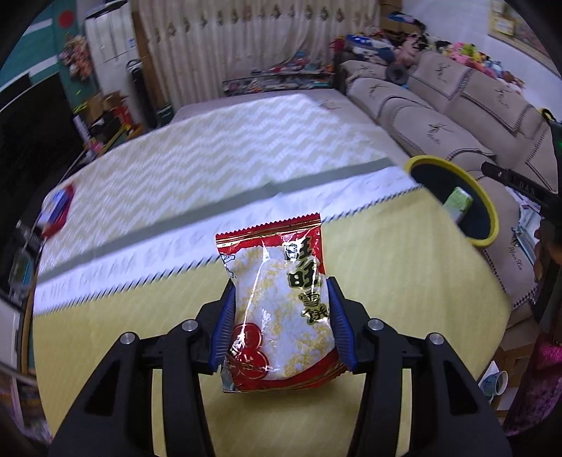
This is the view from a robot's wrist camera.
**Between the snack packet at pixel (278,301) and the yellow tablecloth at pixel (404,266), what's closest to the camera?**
The snack packet.

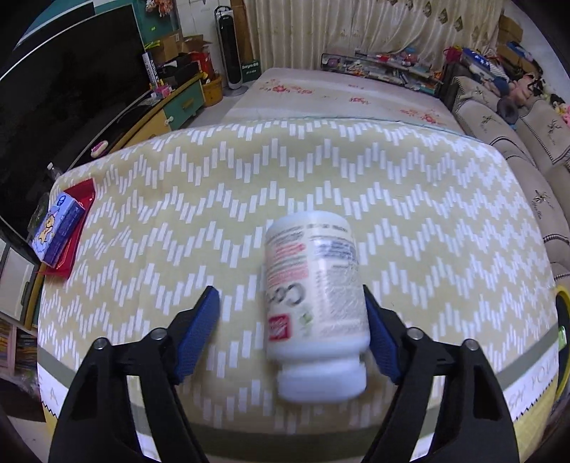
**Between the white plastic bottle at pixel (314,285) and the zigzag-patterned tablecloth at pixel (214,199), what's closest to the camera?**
The white plastic bottle.

